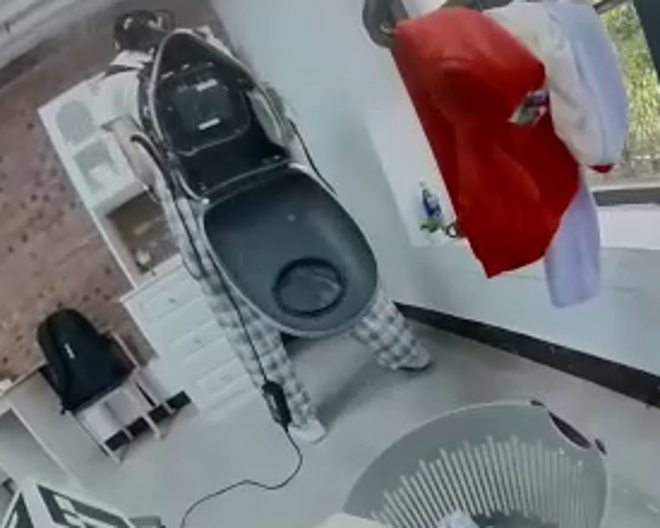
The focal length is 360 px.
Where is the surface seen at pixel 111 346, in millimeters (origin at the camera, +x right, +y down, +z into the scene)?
(-1286, 411, 1954)

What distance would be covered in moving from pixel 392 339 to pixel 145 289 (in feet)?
3.69

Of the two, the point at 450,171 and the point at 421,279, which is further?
the point at 421,279

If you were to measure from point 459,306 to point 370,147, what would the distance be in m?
0.68

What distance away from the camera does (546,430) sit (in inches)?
16.33

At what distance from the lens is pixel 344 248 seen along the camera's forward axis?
0.84 m

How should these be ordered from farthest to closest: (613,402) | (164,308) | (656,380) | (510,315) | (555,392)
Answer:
1. (164,308)
2. (510,315)
3. (555,392)
4. (613,402)
5. (656,380)

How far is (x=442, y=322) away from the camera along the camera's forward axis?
146.6cm

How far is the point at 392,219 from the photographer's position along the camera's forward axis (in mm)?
1512

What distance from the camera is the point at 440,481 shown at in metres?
0.50

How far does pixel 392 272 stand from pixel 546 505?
4.410 ft

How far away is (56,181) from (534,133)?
2499mm

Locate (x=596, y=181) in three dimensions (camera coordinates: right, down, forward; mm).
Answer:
(766, -294, 950)

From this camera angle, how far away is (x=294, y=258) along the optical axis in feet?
2.81

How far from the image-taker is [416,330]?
63.55 inches

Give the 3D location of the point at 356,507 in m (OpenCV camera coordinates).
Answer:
(0.031, 0.331, 0.419)

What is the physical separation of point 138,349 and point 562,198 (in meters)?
2.34

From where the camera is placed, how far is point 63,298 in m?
2.03

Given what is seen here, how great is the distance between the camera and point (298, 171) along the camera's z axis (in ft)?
2.97

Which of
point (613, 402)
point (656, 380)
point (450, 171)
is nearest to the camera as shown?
point (450, 171)

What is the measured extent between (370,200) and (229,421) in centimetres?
120.8

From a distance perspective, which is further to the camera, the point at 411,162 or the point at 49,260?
the point at 49,260
